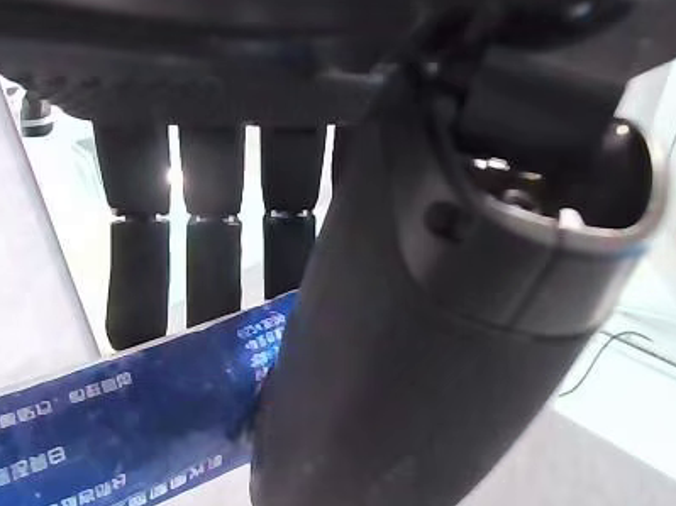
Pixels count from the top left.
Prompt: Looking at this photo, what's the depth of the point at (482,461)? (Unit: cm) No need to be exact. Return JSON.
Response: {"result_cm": 7}

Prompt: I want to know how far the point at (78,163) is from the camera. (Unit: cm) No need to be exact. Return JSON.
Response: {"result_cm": 50}

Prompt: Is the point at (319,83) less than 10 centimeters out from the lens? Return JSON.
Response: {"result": true}

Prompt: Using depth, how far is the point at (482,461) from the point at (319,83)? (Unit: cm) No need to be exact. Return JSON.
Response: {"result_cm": 5}

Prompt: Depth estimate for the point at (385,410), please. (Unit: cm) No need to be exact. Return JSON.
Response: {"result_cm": 6}

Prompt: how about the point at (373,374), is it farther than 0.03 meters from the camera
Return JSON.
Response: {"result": true}

